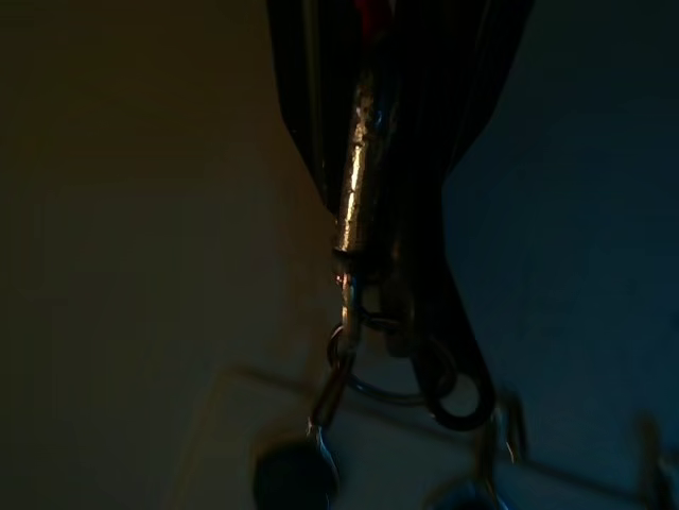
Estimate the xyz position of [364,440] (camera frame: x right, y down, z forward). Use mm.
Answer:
(5, 42, 94)

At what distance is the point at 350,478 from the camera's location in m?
0.09

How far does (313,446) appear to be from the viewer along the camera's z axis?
89 mm

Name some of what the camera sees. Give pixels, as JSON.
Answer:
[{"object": "ring", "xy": [399, 368]}, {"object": "shiny metal key", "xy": [359, 158]}, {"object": "hook knob", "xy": [292, 472]}]

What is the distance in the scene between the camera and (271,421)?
0.342 ft

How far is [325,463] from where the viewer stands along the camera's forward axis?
0.292ft

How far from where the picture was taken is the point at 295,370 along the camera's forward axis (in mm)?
108

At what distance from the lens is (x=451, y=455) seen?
97 millimetres

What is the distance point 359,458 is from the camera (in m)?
0.09

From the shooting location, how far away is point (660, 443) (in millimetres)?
97

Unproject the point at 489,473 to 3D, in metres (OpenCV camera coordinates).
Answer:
(0.033, 0.049, 0.094)
